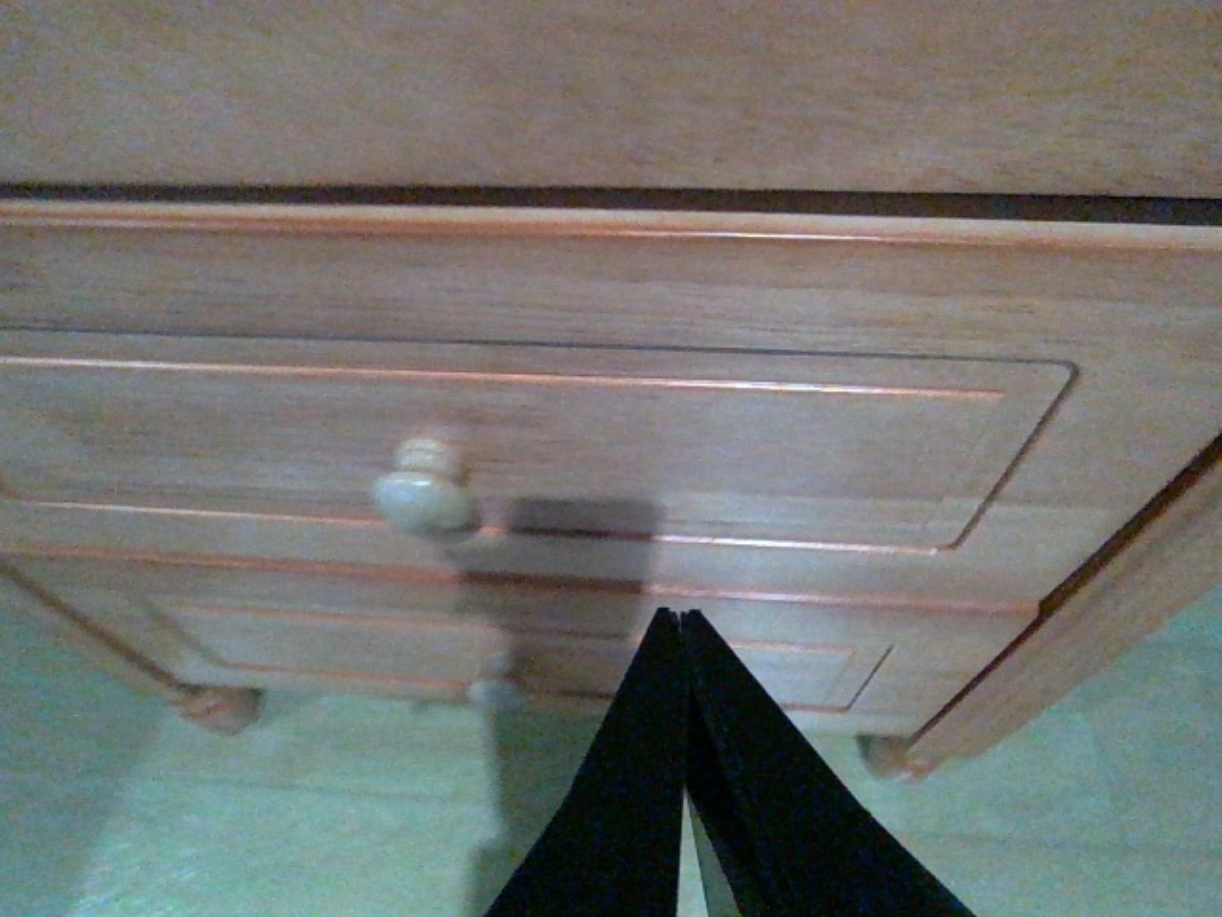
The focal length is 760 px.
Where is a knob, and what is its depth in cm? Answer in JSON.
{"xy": [422, 497], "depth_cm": 18.6}
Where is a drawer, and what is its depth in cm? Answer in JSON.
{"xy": [375, 631], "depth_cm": 29.7}
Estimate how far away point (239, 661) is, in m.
0.354
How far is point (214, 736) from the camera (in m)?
0.450
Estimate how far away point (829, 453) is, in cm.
17.6
